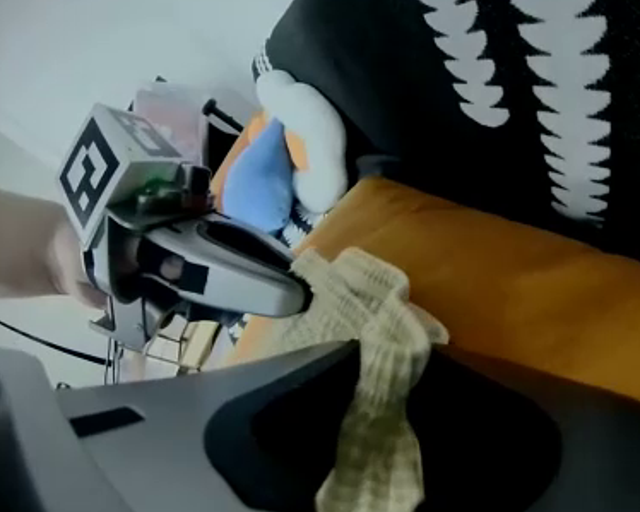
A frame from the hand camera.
Depth reading at the point at (228, 197)?
[1] 59.8 centimeters
[2] 29.9 centimeters
[3] 119.8 centimeters
[4] 239.9 centimeters
[1]
Please tell me the depth of the point at (586, 196) as seen from the camera.
[1] 11.3 centimeters
[2] 19.5 centimeters
[3] 6.6 centimeters
[4] 3.8 centimeters
[1]
Say the depth of the point at (293, 79).
[1] 42.4 centimeters
[2] 61.3 centimeters
[3] 20.3 centimeters
[4] 29.3 centimeters
[1]
